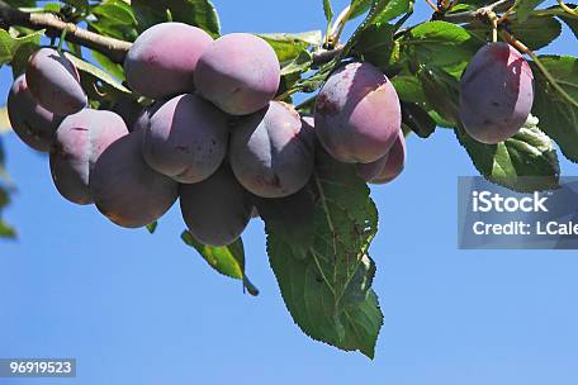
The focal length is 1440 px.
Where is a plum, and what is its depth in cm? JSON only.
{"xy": [496, 94], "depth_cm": 59.2}
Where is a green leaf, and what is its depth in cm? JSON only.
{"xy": [328, 257], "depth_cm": 63.1}
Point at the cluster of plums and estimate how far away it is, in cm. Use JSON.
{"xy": [202, 129], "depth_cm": 60.5}
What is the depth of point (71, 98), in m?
0.663
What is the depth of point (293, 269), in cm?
64.8
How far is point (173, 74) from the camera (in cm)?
62.4
